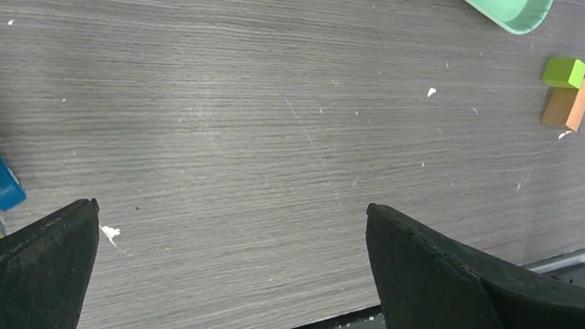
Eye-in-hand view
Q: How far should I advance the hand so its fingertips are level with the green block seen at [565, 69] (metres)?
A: Looks like 0.262 metres.
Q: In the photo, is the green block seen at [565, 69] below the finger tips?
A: No.
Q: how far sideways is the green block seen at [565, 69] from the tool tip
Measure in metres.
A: Approximately 0.320 metres right.
